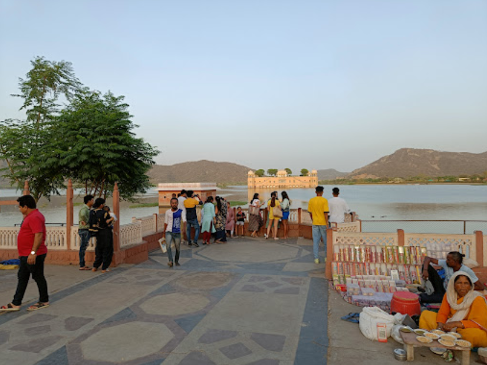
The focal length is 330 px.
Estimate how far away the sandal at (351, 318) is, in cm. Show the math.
Opposite edges: (341, 317), (359, 318)
True size ~ 25.8 cm
Size in pixels = sqrt((359 - 341)**2 + (318 - 317)**2) = 18 px
Distance from the camera = focal length * true size / size in pixels = 330 * 25.8 / 18 = 473.0 cm
